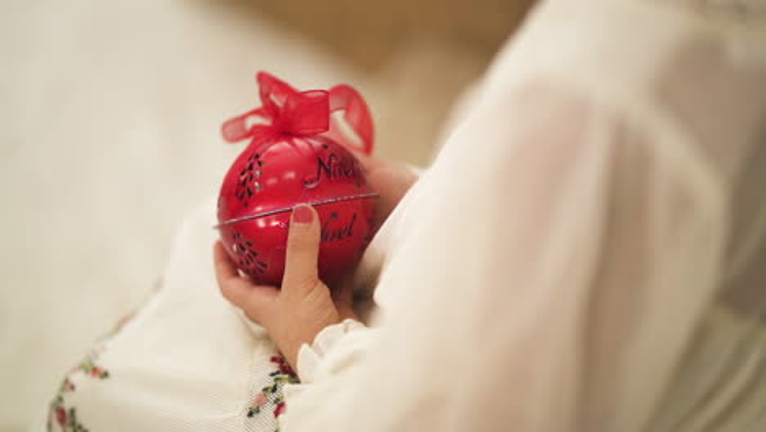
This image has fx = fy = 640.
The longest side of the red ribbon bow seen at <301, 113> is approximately 8 centimetres.
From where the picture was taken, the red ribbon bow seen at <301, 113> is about 34 centimetres away.
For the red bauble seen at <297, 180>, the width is 8 centimetres.
